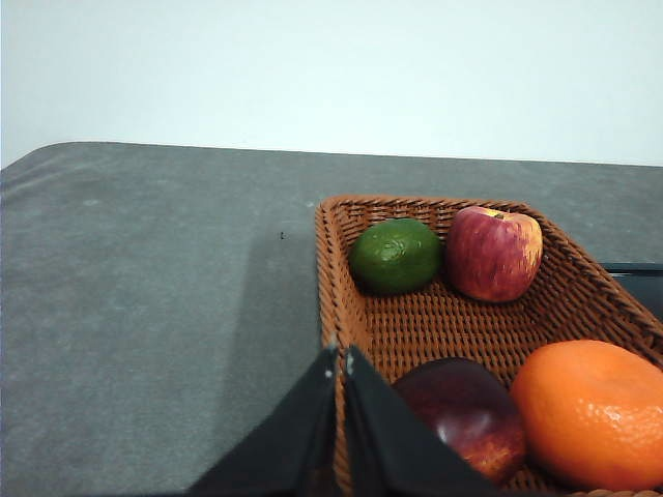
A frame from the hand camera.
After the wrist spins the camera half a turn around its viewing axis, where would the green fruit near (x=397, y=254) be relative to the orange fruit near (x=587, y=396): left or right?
right

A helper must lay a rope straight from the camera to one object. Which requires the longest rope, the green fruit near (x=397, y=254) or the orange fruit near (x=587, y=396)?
the green fruit

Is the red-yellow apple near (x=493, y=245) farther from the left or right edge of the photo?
left

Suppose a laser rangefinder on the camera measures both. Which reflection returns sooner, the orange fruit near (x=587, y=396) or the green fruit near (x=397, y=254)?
the orange fruit

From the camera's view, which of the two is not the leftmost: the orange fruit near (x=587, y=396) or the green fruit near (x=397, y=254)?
the orange fruit

